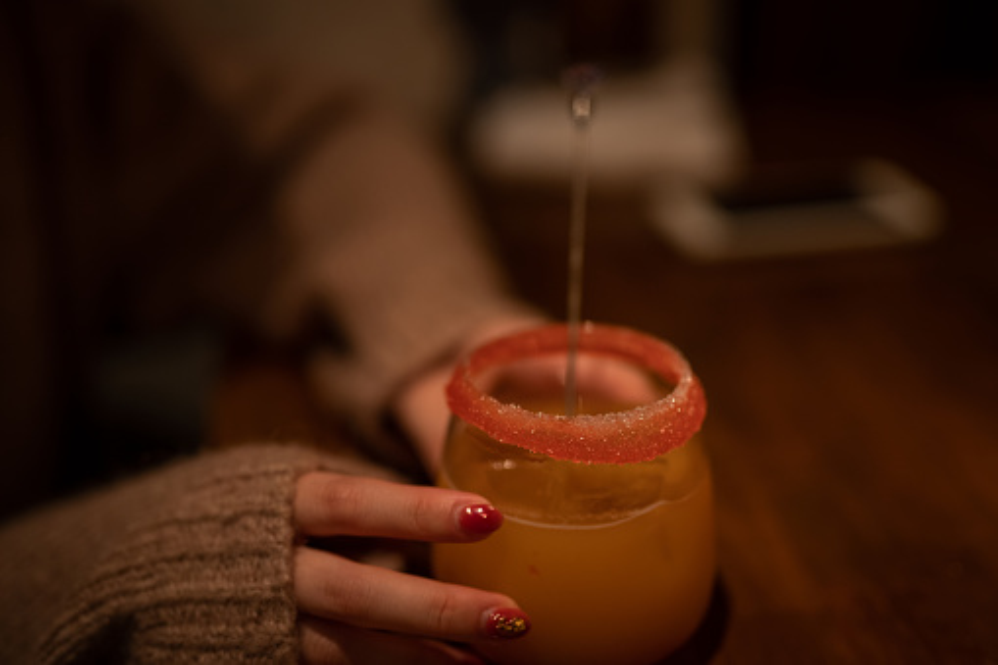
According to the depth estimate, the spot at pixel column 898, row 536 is 42.6 cm from the camera.
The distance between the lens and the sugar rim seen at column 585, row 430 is 32.1 cm.
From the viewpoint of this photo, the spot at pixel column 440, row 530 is 33.0 cm away.
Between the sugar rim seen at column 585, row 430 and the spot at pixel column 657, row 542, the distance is 4.1 cm.
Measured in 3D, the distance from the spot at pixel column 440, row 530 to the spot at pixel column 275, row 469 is 6.3 cm.
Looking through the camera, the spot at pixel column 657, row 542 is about 33.3 cm away.
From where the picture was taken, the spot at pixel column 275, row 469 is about 36.3 cm away.
